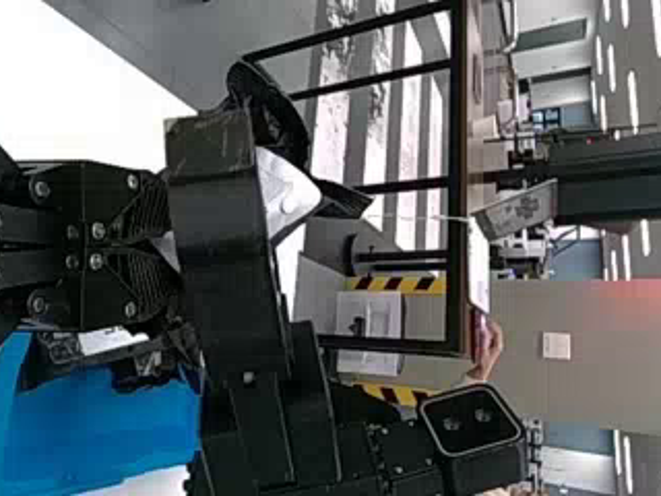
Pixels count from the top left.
1. Between the surface at (325, 60) and the surface at (430, 151), what's closest to the camera?
The surface at (325, 60)
2. Please report the distance between the lens and the surface at (335, 54).
2.82 m
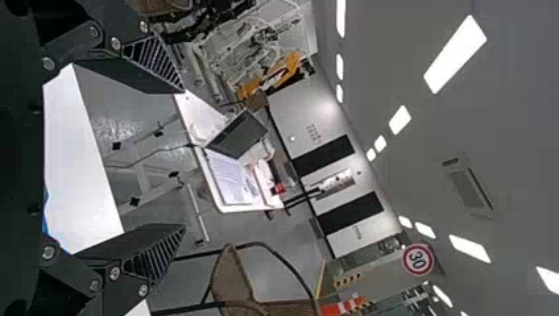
3. Between the surface at (435, 229) and the surface at (451, 113), what's closest to the camera?
The surface at (451, 113)
4. Please report the distance between the lens and the surface at (397, 253).
7.49 m
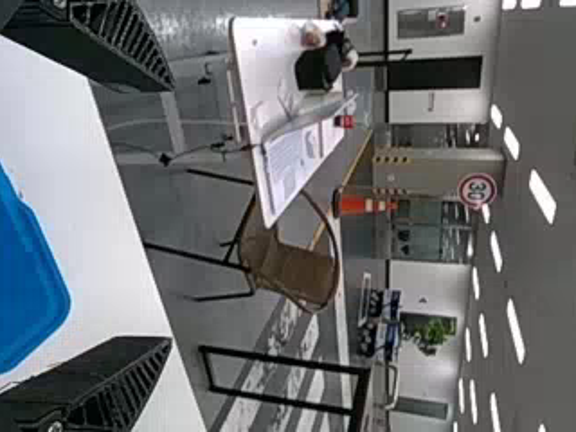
5. Between the surface at (467, 150) and the surface at (179, 242), what's closest to the camera?
The surface at (179, 242)
6. Please report the distance between the lens and the surface at (285, 191).
1.33 m
